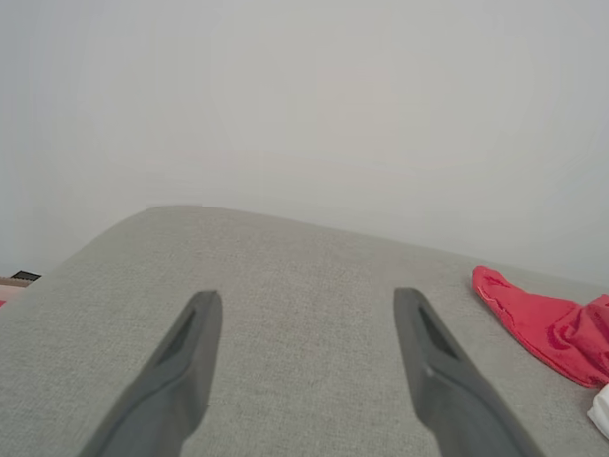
<question>Estimate depth: pixel (465, 28). [m]</question>
<answer>0.603 m</answer>
<question>how far away is pixel (605, 345) from the camera in this shot
[m]</question>
<answer>0.325 m</answer>
<question>Pixel (302, 237) or pixel (597, 94), farther from camera?</question>
<answer>pixel (597, 94)</answer>
<question>When you look at this picture and think about how far things are from the camera, which would you say is nearer, pixel (464, 138) or pixel (365, 239)?</question>
<answer>pixel (365, 239)</answer>
<question>Find out if pixel (580, 94) is farther than 0.3 m from the camera</question>
<answer>yes</answer>
<question>Say how far pixel (580, 94) is from pixel (464, 138). [m]</question>
<answer>0.166 m</answer>
